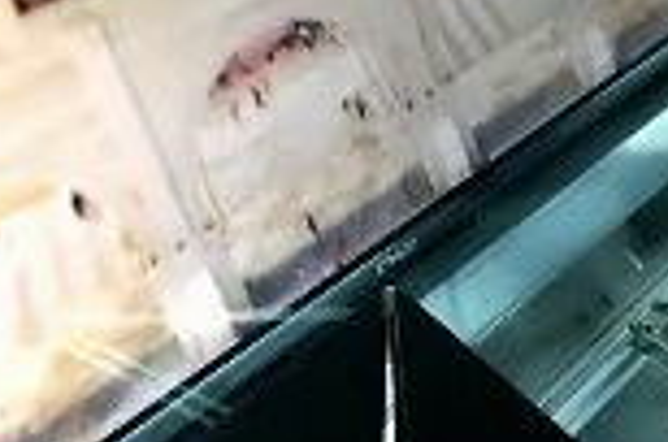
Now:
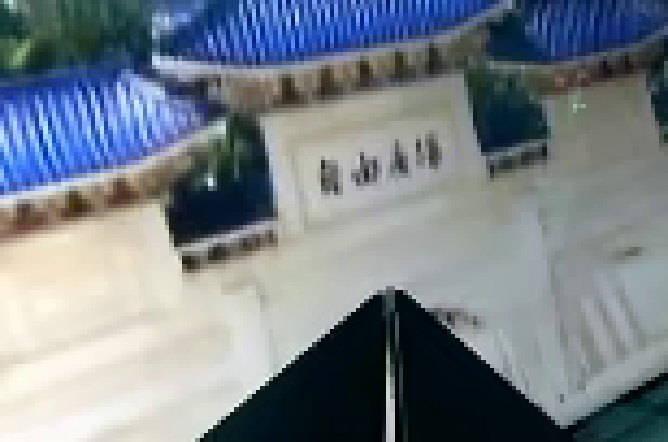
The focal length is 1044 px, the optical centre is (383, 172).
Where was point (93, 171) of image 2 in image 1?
out of view
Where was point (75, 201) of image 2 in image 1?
out of view
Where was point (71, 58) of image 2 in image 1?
out of view
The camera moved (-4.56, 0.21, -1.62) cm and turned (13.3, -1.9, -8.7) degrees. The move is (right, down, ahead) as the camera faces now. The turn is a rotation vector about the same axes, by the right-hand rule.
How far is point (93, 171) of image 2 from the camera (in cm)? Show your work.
In image 1: out of view, so can't triangulate
Depth ≈ 39.4 cm
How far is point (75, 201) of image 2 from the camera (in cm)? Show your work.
In image 1: out of view, so can't triangulate
Depth ≈ 39.1 cm
